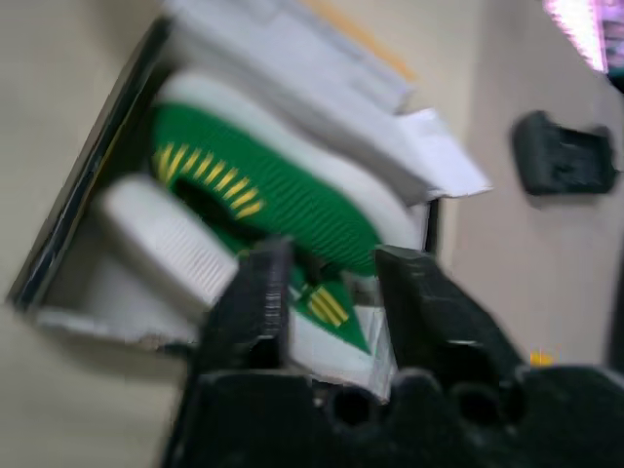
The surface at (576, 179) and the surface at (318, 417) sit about 40.6 cm from each other.
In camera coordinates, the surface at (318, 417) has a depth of 5.4 cm.
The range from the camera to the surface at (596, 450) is 4.7 cm.
